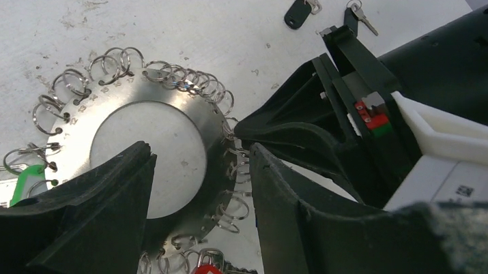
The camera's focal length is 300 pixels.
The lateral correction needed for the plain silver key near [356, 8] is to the right.
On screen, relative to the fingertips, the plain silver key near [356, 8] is higher.
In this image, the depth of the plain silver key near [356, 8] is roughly 382 mm.
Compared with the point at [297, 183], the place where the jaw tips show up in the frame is higher.
